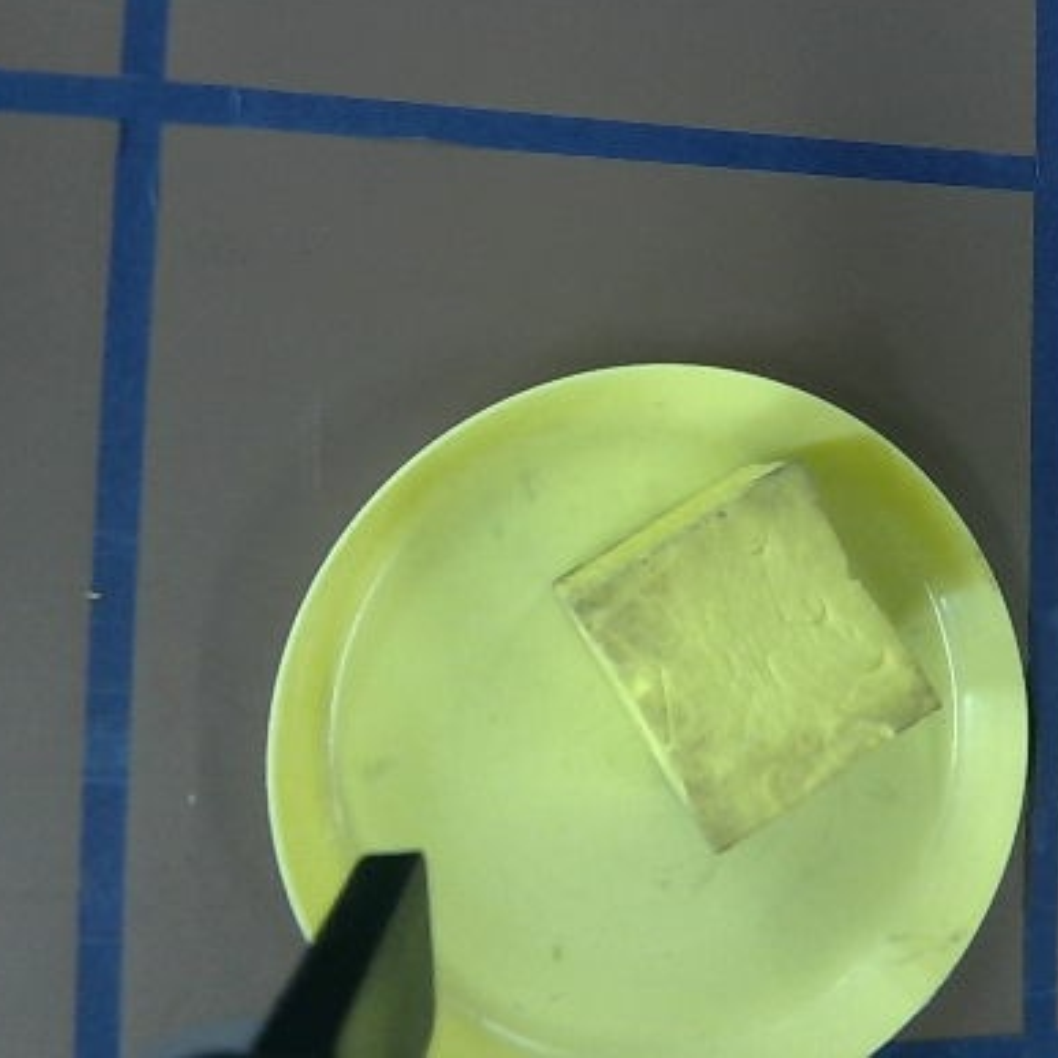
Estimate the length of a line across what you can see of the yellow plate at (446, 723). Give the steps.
Actual span ≈ 18.3 cm
Edge pixels: (274, 710), (1023, 710)
Apparent span = 1023 - 274 = 749 px
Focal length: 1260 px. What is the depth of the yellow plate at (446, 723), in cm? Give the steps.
Depth = focal length · actual span / apparent span = 1260 · 18.3 / 749 = 30.8 cm
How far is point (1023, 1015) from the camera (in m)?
0.339
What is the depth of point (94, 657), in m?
0.295
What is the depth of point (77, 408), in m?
0.296
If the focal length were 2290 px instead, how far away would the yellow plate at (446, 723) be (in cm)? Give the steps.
Depth = focal length · actual span / apparent span = 2290 · 18.3 / 749 = 56.0 cm
